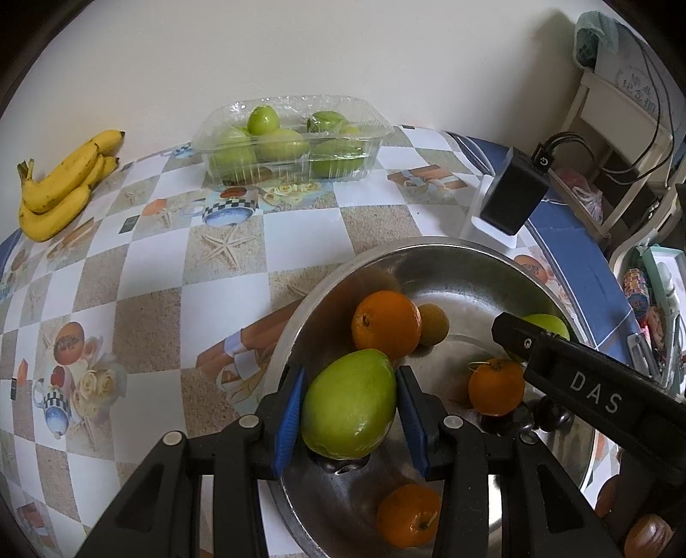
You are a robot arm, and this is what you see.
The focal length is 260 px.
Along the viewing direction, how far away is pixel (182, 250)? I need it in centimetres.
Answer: Somewhere near 18.0 centimetres.
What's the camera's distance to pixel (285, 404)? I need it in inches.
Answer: It's roughly 3.5 inches from the lens.
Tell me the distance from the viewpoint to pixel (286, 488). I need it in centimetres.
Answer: Depth: 9.2 centimetres.
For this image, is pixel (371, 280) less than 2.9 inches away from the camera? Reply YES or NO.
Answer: NO.
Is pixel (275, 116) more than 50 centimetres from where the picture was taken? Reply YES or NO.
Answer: NO.
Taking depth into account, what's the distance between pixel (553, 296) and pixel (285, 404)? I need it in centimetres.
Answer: Close to 20.4 centimetres.
